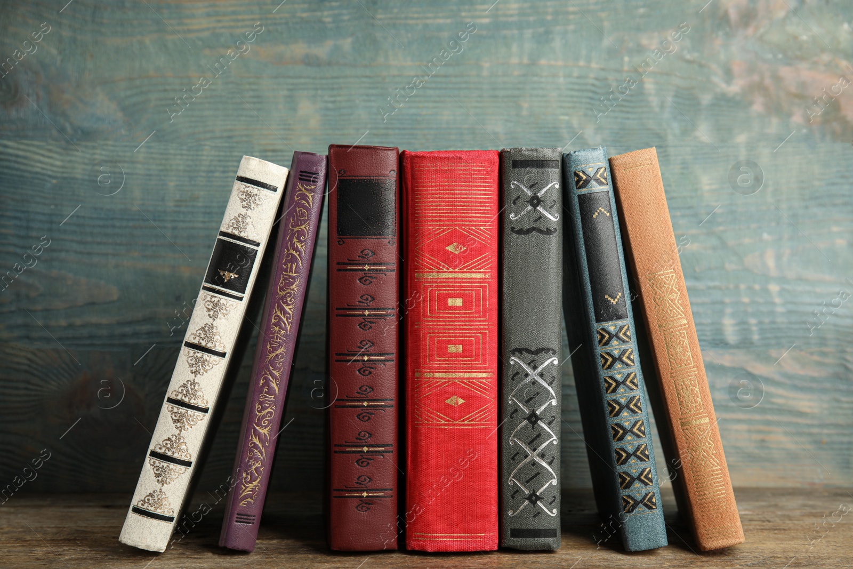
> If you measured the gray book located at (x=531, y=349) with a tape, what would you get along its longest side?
20.4 centimeters.
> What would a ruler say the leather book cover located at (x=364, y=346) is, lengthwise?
20.3 centimeters.
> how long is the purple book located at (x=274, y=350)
20.4 centimeters.
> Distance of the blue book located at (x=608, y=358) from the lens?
41.5 centimeters.
